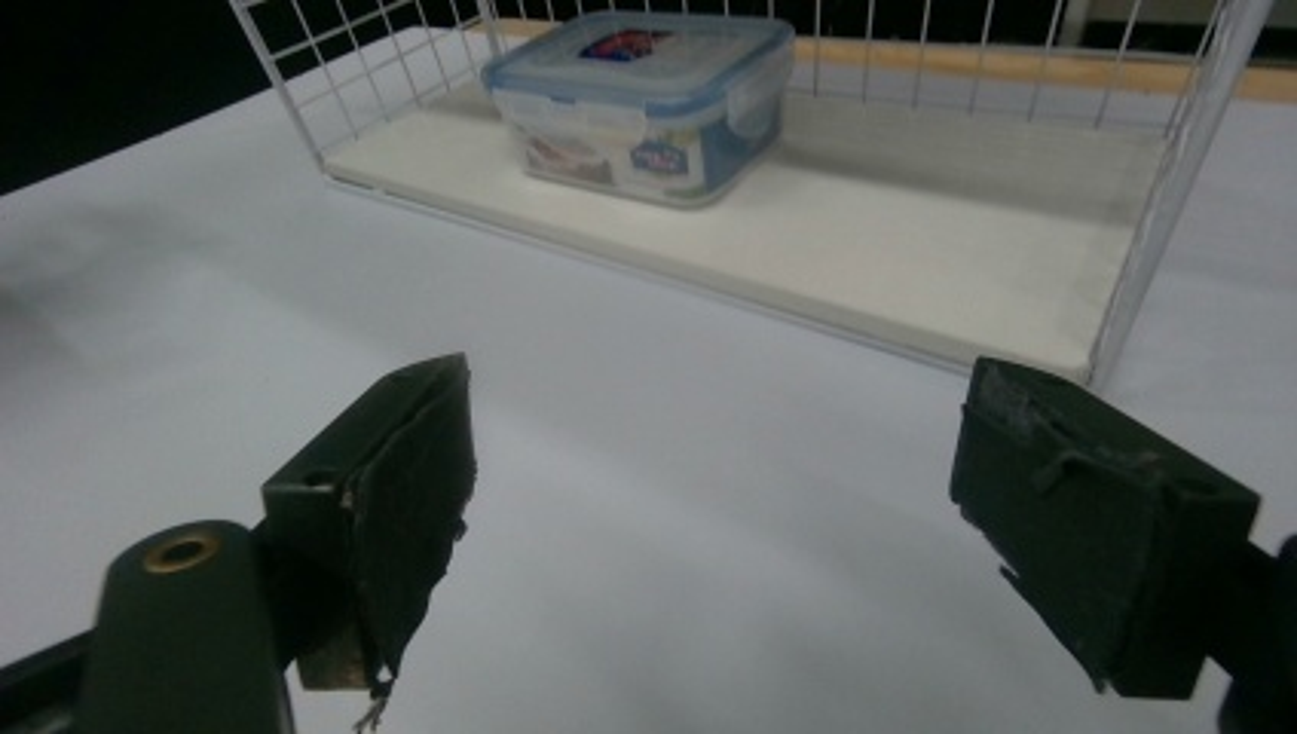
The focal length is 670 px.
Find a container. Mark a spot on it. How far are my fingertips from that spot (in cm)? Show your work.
Where the fingertips would meet: pixel (700, 405), depth ≈ 11.2 cm
Container: pixel (643, 102), depth ≈ 24.6 cm
Forward = object depth - fingertip depth = 24.6 - 11.2 = 13.4 cm
Right of the fingertips ≈ -1.0 cm
Down from the fingertips ≈ -10.4 cm
Distance = √(forward² + right² + down²) = √(13.4² + (-1.0)² + (-10.4)²) = 17.0 cm
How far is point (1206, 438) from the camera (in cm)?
18.0
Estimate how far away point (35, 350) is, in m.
0.30
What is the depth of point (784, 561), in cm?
17.2
